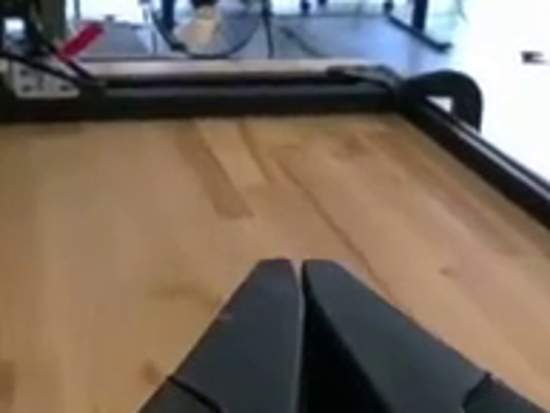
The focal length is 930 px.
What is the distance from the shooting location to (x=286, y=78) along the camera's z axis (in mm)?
845

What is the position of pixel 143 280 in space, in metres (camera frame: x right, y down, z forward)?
(-0.072, 0.040, 0.509)

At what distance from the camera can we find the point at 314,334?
0.296ft

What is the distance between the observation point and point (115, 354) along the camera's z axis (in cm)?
44.1

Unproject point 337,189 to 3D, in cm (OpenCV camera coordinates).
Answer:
(4.2, -1.3, 64.7)

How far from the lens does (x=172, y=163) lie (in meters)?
0.675

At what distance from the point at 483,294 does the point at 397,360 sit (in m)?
0.455

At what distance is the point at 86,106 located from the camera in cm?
74.8

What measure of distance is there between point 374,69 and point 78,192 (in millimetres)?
355

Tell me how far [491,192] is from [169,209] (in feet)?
0.758

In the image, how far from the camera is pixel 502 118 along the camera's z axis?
3.609 m

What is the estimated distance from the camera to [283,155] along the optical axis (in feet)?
2.324

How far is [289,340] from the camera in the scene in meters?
0.083

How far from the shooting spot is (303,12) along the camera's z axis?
461.8 cm

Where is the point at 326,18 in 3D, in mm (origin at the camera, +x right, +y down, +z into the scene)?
(246, -926, 4537)
